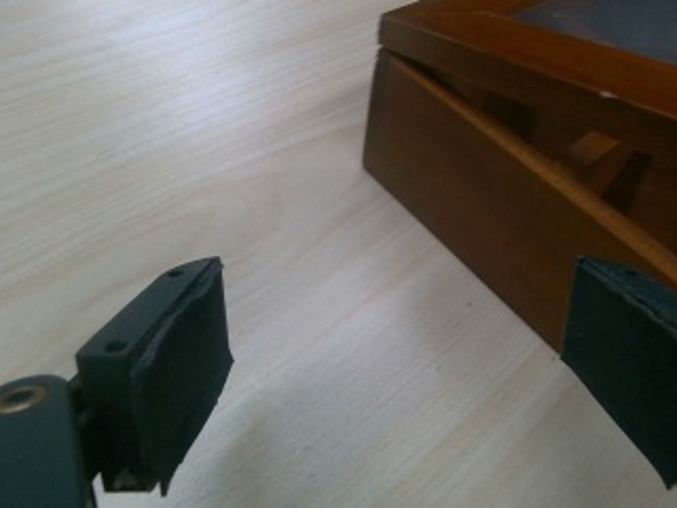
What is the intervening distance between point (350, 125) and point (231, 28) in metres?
0.09

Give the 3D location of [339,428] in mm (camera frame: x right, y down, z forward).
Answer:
(0, 50, 131)

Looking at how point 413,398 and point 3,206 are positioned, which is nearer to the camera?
point 413,398

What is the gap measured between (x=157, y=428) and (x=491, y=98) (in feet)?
0.40

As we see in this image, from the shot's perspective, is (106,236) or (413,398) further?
(106,236)

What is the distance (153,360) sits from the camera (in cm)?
6.7

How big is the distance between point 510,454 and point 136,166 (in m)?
0.17

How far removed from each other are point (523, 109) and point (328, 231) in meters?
0.08

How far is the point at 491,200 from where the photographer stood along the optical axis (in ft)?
0.46

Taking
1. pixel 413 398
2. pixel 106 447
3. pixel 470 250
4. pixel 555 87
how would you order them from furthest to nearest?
1. pixel 470 250
2. pixel 413 398
3. pixel 555 87
4. pixel 106 447

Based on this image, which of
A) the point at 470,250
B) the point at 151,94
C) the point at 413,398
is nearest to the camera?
the point at 413,398

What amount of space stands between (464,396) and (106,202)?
0.463 ft

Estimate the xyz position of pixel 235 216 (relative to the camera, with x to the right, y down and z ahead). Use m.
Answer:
(-0.038, -0.014, 0.170)

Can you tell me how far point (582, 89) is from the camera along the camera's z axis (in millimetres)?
112

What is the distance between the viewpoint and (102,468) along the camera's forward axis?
6.6cm

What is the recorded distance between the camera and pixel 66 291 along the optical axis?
5.89 inches

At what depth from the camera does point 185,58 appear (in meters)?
0.22

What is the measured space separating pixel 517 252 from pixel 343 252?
58 millimetres

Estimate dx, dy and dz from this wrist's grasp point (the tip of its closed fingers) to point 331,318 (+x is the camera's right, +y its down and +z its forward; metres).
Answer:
(-0.015, 0.013, 0.037)

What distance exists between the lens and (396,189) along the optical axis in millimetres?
174

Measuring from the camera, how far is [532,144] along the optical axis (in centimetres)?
13.0

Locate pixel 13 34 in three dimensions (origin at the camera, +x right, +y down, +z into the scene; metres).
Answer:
(-0.153, -0.103, 0.219)

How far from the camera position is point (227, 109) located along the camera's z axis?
0.657 feet

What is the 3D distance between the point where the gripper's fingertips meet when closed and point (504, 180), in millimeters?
50

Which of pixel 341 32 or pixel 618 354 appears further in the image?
pixel 341 32

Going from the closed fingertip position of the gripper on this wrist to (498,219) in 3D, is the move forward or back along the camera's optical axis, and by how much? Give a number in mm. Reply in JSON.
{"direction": "forward", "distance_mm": 28}

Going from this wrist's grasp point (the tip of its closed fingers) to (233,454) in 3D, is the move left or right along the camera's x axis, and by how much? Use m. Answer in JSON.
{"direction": "left", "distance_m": 0.041}
